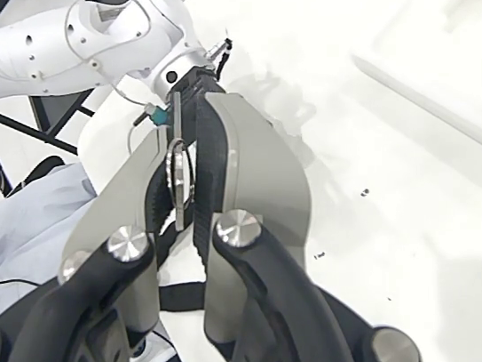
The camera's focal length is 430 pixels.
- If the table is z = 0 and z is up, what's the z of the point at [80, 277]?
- 40.0 cm.
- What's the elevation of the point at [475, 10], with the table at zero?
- 2.9 cm.
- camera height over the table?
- 45.3 cm.
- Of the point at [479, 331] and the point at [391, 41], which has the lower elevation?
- The point at [479, 331].
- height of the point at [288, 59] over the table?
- 0.0 cm.
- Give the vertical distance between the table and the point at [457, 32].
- 3.2 cm.
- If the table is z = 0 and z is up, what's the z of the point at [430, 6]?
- 3.3 cm.
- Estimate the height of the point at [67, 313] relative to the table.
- 40.4 cm.
